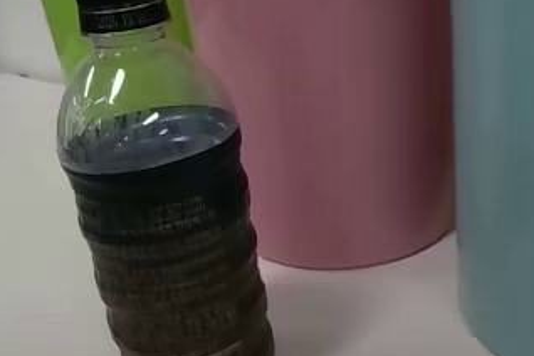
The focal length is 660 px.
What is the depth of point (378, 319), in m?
0.331
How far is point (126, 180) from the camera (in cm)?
22.7
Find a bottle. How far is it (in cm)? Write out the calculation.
Location: (153, 160)
Edge pixels: (76, 201), (244, 175)
Apparent size = √((244 - 76)² + (201 - 175)²) = 170 px
Physical size ≈ 6.3 cm
Depth = focal length · physical size / apparent size = 660 · 6.3 / 170 = 24.5 cm
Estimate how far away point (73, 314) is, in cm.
36.9
